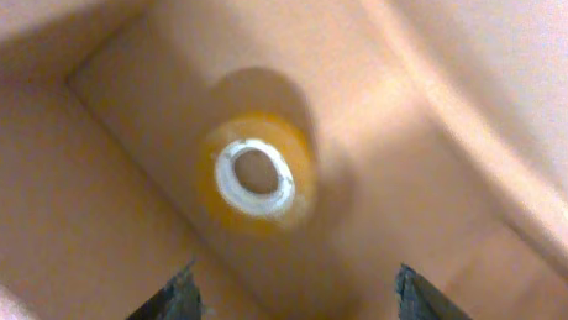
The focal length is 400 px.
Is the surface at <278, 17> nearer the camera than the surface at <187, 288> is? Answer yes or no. no
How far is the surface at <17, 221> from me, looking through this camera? 13.2 cm
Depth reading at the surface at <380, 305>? 20.7 cm
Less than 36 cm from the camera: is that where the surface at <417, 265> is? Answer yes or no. yes
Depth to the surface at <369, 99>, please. 18.2 cm
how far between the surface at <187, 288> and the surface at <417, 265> 14.8 cm
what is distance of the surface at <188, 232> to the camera 20.7 cm
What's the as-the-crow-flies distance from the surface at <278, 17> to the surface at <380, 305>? 15.1 cm
